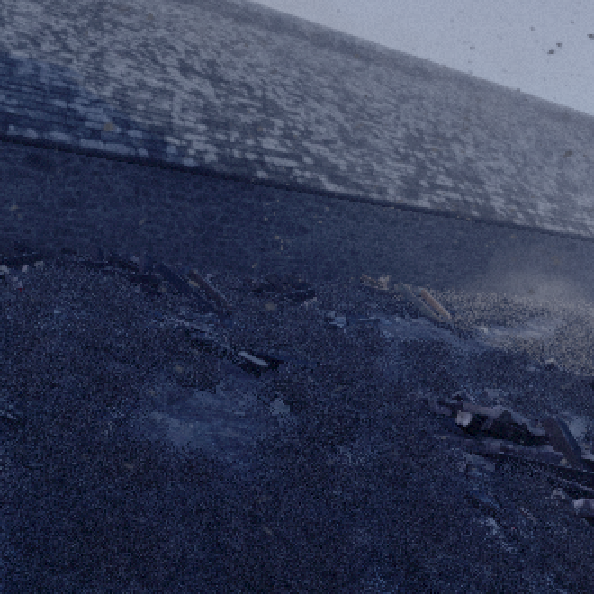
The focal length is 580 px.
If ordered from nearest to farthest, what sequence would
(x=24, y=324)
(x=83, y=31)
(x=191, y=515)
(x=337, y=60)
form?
(x=191, y=515), (x=24, y=324), (x=83, y=31), (x=337, y=60)

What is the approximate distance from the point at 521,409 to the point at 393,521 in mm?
4163

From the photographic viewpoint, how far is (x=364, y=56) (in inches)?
876

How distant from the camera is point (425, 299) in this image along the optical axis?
52.5 feet

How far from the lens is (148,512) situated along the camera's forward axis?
4.40m

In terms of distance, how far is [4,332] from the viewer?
8041mm

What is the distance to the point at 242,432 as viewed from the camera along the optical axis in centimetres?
623

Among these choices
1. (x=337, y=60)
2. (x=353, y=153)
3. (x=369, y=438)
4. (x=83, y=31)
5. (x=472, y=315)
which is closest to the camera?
(x=369, y=438)

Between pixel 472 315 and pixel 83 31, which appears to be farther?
pixel 472 315

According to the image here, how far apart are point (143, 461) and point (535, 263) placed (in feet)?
63.0

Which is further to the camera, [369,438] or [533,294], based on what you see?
[533,294]

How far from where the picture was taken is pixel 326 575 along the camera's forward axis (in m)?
4.10

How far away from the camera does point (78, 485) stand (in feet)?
14.7

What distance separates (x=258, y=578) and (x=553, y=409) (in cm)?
678

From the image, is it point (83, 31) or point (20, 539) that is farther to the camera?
point (83, 31)

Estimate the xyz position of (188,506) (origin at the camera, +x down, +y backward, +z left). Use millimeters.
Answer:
(1645, -4799, 889)

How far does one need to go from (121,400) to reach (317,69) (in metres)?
16.4

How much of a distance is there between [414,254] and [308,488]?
1372 centimetres

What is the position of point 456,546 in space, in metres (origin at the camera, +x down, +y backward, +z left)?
(1.97, -5.05, -1.26)

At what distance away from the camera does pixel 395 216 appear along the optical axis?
17.4 m

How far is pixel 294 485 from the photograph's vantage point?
5555 mm

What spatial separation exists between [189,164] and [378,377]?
7335 mm

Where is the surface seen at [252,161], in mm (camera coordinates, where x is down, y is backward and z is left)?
(-3614, -14749, 1177)
